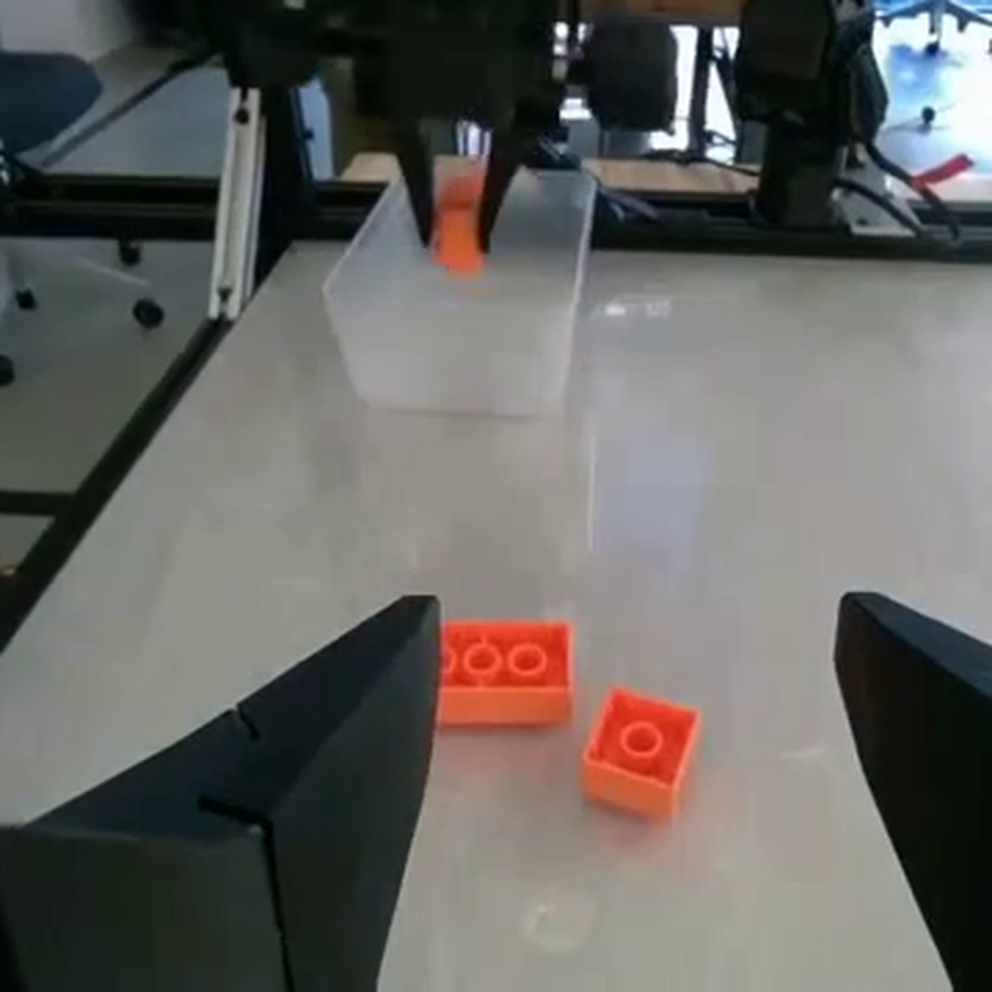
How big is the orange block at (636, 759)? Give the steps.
Physical size: about 3.6 cm
Endpoints: (623, 809), (654, 700)
Apparent size = sqrt((654 - 623)^2 + (809 - 700)^2) = 113 px
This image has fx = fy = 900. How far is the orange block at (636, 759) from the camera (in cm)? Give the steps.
Depth = focal length * physical size / apparent size = 900 * 3.6 / 113 = 28.7 cm
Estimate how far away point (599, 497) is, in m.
0.424
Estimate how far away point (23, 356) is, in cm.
215.5
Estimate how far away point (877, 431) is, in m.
0.469
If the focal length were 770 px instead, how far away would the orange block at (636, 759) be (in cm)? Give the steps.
Depth = focal length * physical size / apparent size = 770 * 3.6 / 113 = 24.5 cm
